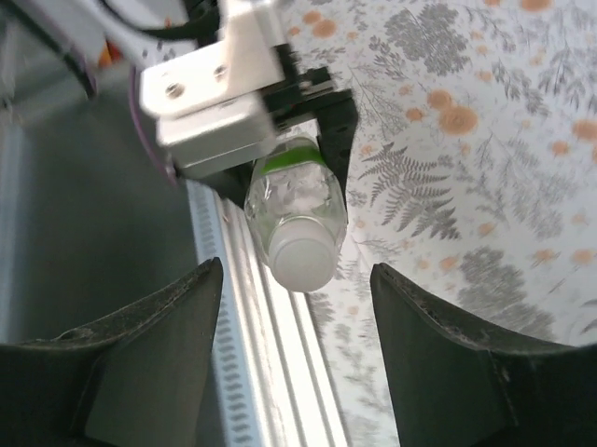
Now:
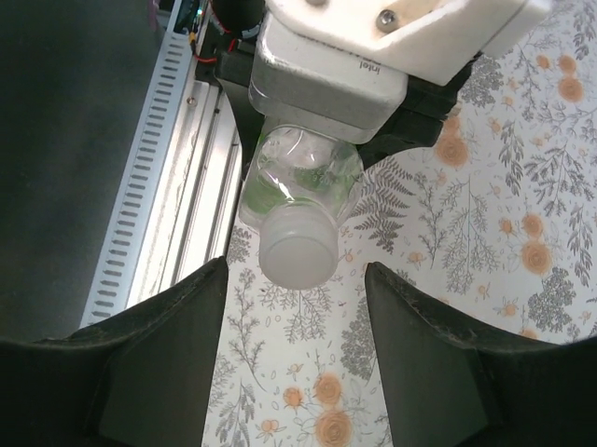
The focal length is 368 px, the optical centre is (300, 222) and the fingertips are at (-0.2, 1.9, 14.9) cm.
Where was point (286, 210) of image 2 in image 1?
[278, 232]
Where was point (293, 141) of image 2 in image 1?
[263, 187]
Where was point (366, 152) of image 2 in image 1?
[331, 158]
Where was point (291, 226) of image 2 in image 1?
[281, 239]
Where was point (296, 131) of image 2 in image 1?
[261, 180]
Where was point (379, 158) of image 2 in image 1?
[349, 158]
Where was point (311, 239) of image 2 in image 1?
[299, 240]
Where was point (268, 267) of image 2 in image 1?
[281, 279]
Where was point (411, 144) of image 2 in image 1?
[348, 129]
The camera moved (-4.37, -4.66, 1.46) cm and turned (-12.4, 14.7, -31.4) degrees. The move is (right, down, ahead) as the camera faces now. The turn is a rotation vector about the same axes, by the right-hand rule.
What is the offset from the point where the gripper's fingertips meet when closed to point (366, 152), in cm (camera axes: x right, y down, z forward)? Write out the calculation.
In image 1: (331, 158)
Lens distortion: small
With the camera's turn undone = (331, 158) rotated by (12.4, -14.7, 31.4) degrees = (293, 77)
Parallax in y = 77 - 152 = -75 px
Pixels from centre = 77 - 222 = -145 px
Depth = (focal length * move down - pixels from centre * move ahead) / parallax = (368 * (-4.66) - (-145) * 1.46) / (-75) = (-1714.88 - (-211.7)) / (-75) = -1503.18 / (-75) = 20.0 cm
Right of the camera = (x - centre x) * depth / focal length = (366 - 300) * 20.0 / 368 = 3.6 cm
Down from the camera = (y - centre y) * depth / focal length = (152 - 222) * 20.0 / 368 = -3.8 cm
From the fingertips = (right, down, depth) - fingertips = (3.6, -3.8, 20.0) - (-0.2, 1.9, 14.9) = (3.8, -5.7, 5.1) cm
Between the fingers? no
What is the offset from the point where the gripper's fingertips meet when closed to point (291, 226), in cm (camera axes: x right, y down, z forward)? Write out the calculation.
In image 1: (281, 239)
Lens distortion: small
With the camera's turn undone = (281, 239) rotated by (12.4, -14.7, 31.4) degrees = (202, 121)
Parallax in y = 121 - 226 = -105 px
Pixels from centre = 121 - 222 = -101 px
Depth = (focal length * move down - pixels from centre * move ahead) / parallax = (368 * (-4.66) - (-101) * 1.46) / (-105) = (-1714.88 - (-147.46)) / (-105) = -1567.42 / (-105) = 14.9 cm
Right of the camera = (x - centre x) * depth / focal length = (291 - 300) * 14.9 / 368 = -0.4 cm
Down from the camera = (y - centre y) * depth / focal length = (226 - 222) * 14.9 / 368 = 0.2 cm
From the fingertips = (right, down, depth) - fingertips = (-0.4, 0.2, 14.9) - (-0.2, 1.9, 14.9) = (-0.2, -1.7, 0.0) cm
Between the fingers? maybe
